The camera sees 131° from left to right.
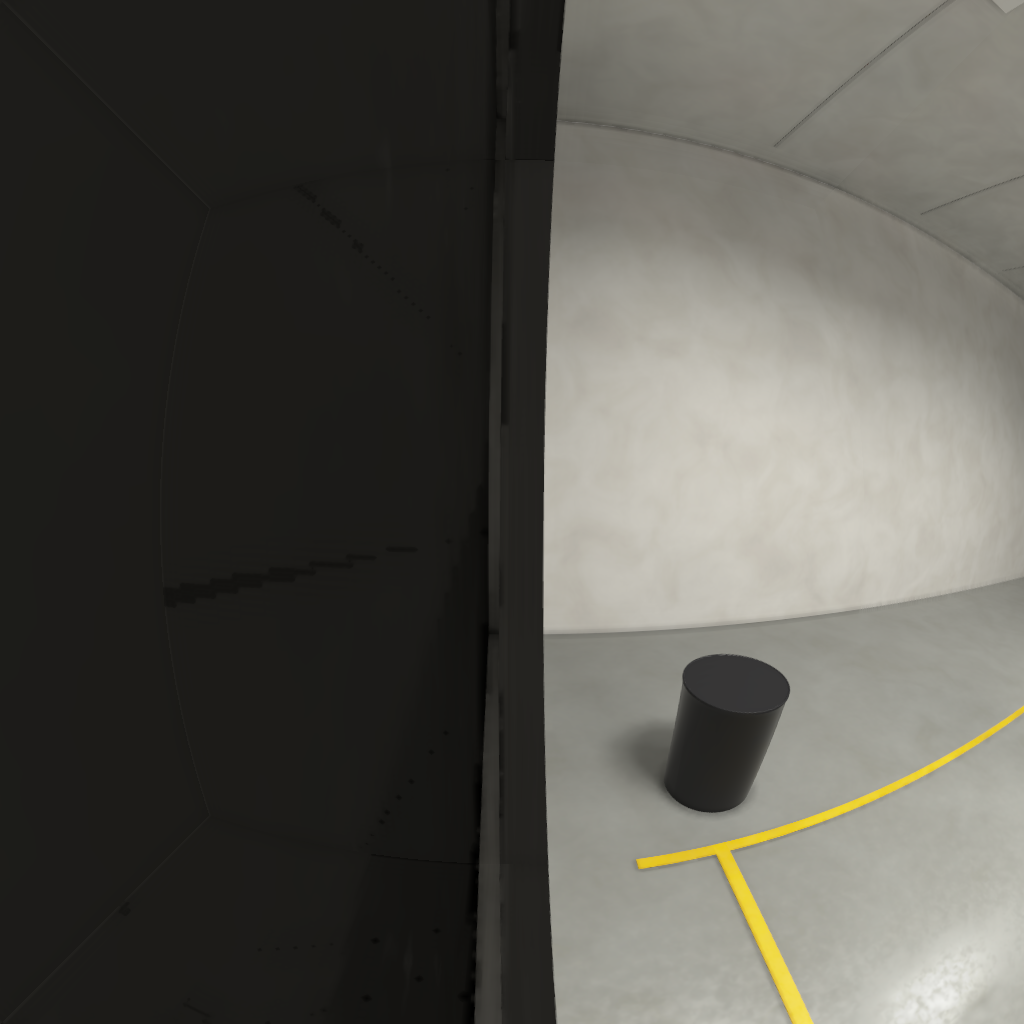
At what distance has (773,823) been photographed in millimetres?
1050

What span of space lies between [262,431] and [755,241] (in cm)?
307.0

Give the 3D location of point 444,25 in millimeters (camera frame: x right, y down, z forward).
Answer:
(-61, -438, 227)

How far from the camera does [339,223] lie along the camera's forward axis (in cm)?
12.7

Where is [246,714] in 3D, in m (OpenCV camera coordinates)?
(-0.061, 0.046, 0.083)

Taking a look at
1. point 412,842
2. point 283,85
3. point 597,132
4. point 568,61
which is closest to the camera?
point 283,85

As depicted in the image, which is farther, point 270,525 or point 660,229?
point 660,229

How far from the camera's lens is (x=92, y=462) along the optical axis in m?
0.043

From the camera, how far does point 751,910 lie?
74.4 centimetres

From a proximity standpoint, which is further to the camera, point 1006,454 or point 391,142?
point 1006,454

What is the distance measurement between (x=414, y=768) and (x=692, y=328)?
8.439 ft

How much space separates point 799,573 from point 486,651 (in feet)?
6.964

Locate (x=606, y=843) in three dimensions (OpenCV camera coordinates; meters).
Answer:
(0.289, 1.013, 1.089)

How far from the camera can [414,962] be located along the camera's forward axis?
18.8 centimetres

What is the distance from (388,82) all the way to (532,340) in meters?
0.237

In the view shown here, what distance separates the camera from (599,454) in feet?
7.818

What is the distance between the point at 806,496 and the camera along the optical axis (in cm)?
246.2

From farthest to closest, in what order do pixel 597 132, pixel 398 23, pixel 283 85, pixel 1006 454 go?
pixel 1006 454
pixel 597 132
pixel 398 23
pixel 283 85

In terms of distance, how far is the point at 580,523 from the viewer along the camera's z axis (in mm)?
2453

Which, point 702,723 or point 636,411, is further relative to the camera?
point 636,411

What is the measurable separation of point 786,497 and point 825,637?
0.948m

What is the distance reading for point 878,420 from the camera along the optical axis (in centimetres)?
237.4

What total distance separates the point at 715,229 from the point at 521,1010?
3.000 metres
